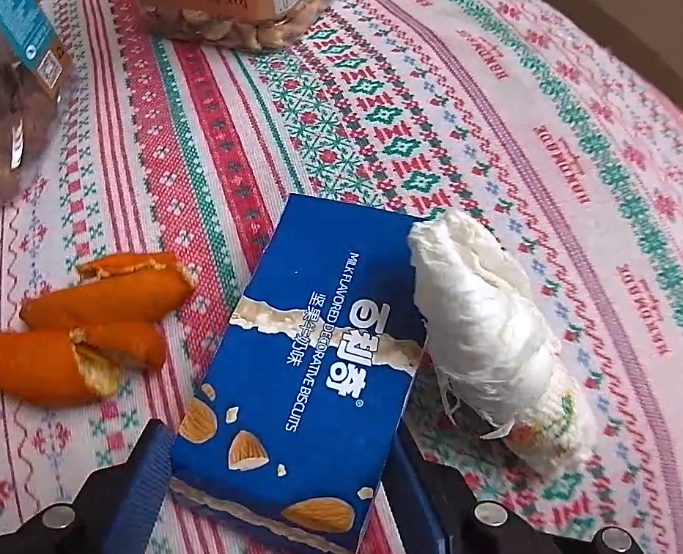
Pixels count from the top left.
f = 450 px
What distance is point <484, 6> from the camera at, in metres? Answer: 0.228 m.
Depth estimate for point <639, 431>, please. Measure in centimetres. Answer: 13.5 cm.
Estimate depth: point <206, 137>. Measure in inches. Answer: 7.2 in.
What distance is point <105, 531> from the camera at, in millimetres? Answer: 63 mm.
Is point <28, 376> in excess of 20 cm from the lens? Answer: No.
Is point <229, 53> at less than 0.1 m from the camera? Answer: No.
